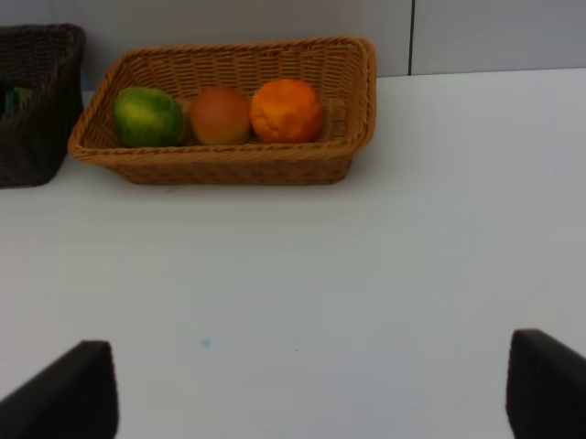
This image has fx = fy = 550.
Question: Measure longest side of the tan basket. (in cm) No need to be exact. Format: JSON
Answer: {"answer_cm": 30}

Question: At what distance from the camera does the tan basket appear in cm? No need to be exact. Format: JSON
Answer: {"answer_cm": 52}

